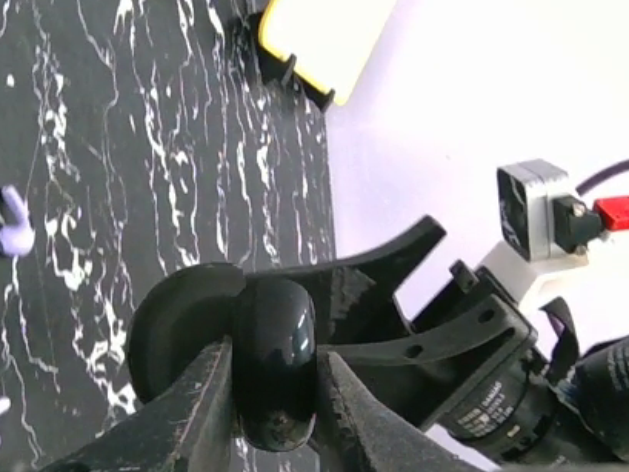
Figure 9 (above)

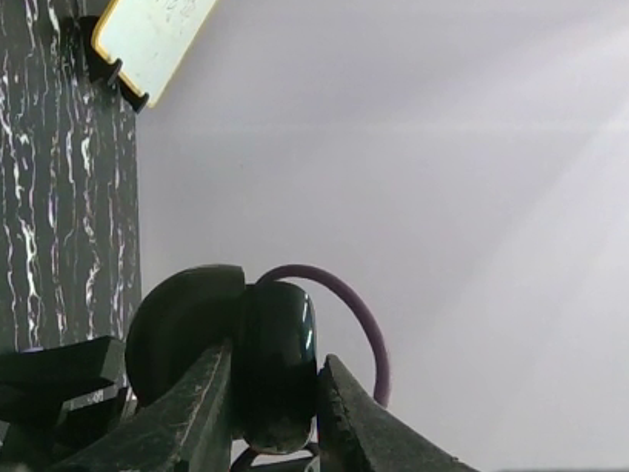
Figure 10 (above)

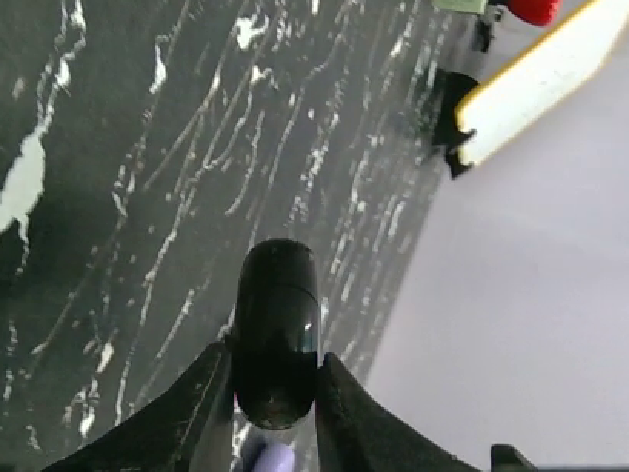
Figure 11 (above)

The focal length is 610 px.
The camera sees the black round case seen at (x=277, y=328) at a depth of 132 millimeters.
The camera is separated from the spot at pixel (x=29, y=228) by 130 millimeters.
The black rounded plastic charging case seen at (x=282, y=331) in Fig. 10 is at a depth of 137 millimeters.
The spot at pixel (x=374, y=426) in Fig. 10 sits 95 millimeters from the camera.
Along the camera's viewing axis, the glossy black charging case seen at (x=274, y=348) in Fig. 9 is 134 millimeters out.
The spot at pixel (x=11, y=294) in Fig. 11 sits 131 millimeters from the camera.
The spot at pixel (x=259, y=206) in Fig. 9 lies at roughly 578 millimeters from the camera.
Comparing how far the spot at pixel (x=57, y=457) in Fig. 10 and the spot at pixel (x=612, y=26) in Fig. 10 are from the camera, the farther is the spot at pixel (x=612, y=26) in Fig. 10.
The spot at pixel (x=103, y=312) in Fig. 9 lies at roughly 340 millimeters from the camera.
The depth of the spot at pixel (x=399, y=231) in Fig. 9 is 834 millimeters.
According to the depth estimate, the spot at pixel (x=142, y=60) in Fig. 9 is 410 millimeters from the camera.
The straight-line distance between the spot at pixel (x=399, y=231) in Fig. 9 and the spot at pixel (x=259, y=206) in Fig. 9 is 307 millimeters.
